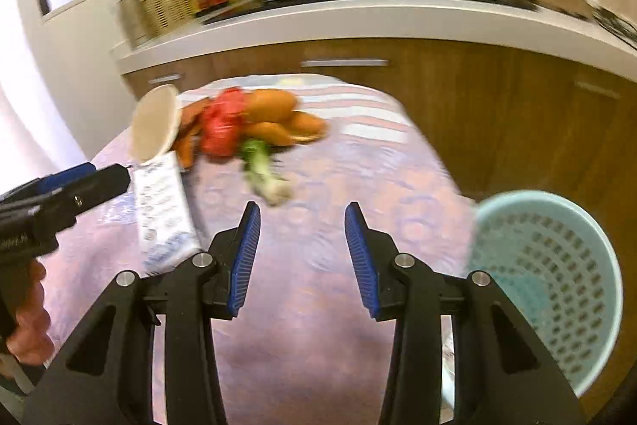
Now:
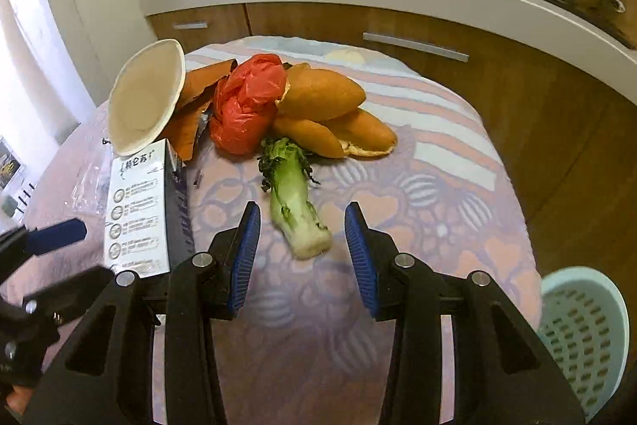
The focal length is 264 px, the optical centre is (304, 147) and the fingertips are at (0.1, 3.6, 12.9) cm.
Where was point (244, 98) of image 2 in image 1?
[222, 117]
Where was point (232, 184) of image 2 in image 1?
[222, 176]
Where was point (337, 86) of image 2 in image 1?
[283, 99]
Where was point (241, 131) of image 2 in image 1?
[223, 137]
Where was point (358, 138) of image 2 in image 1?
[301, 130]
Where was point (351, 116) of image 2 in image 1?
[295, 117]
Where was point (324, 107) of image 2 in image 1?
[276, 113]
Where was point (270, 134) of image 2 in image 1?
[242, 138]
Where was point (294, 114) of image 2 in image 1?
[257, 120]
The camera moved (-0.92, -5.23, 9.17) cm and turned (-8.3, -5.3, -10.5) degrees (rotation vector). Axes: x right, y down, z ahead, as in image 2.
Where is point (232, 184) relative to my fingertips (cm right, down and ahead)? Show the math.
In image 1: (222, 176)
Lens distortion: small
Without the rotation = (222, 176) rotated by (8.3, 5.3, 10.5) degrees = (248, 125)
Shift in y = 125 - 184 = -59 px
Pixels from centre = 125 - 147 = -22 px
Depth = (focal length * move down - pixels from centre * move ahead) / shift = (264 * (-5.23) - (-22) * 9.17) / (-59) = (-1380.72 - (-201.74)) / (-59) = -1178.98 / (-59) = 20.0 cm
Right of the camera: about -5.6 cm
Down from the camera: about 2.9 cm
From the fingertips = (right, down, depth) - fingertips = (-5.6, 2.9, 20.0) - (0.1, 3.6, 12.9) = (-5.7, -0.7, 7.1) cm
Between the fingers? no
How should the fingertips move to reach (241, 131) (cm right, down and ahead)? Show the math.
In image 1: (223, 137)
Lens distortion: small
Without the rotation = (223, 137) rotated by (8.3, 5.3, 10.5) degrees = (254, 87)
Shift in y = 87 - 131 = -44 px
Pixels from centre = 87 - 147 = -60 px
Depth = (focal length * move down - pixels from centre * move ahead) / shift = (264 * (-5.23) - (-60) * 9.17) / (-44) = (-1380.72 - (-550.2)) / (-44) = -830.52 / (-44) = 18.9 cm
Right of the camera = (x - centre x) * depth / focal length = (241 - 304) * 18.9 / 264 = -4.5 cm
Down from the camera = (y - centre y) * depth / focal length = (131 - 147) * 18.9 / 264 = -1.1 cm
From the fingertips = (right, down, depth) - fingertips = (-4.5, -1.1, 18.9) - (0.1, 3.6, 12.9) = (-4.6, -4.7, 6.0) cm
Between the fingers? no
